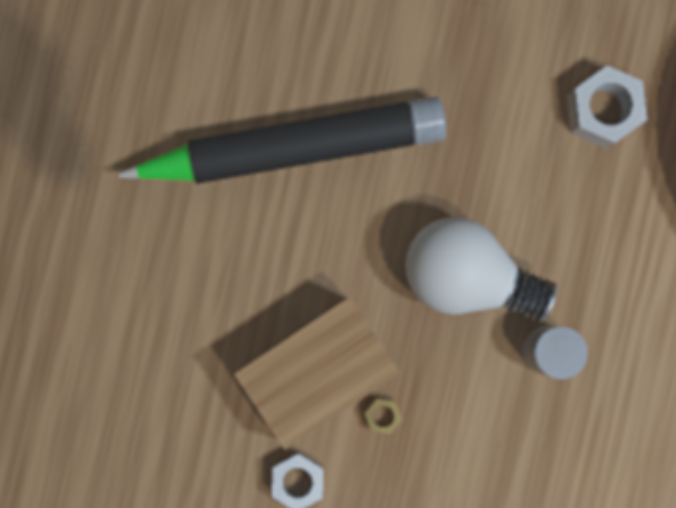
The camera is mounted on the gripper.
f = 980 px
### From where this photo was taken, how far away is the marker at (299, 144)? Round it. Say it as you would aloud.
fifteen inches

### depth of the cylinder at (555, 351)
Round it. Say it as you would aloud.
fourteen inches

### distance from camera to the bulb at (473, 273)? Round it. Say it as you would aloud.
fourteen inches

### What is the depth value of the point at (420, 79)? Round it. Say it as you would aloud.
sixteen inches

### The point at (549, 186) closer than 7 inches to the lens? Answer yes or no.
no

